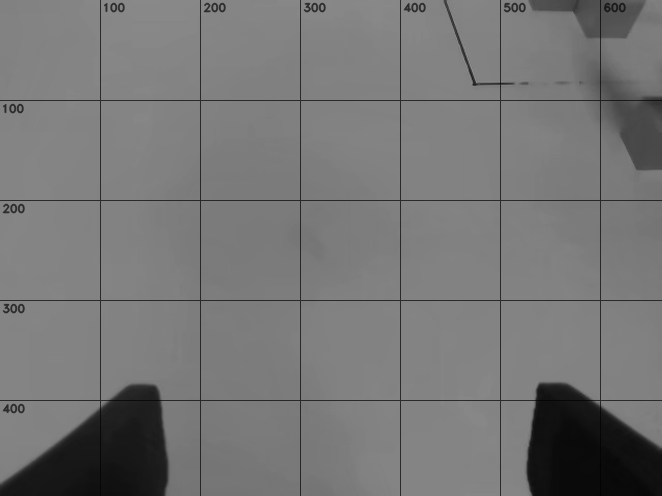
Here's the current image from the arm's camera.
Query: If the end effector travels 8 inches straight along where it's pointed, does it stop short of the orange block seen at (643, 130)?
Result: yes
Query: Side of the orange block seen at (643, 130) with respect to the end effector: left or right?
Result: Right, no doubt.
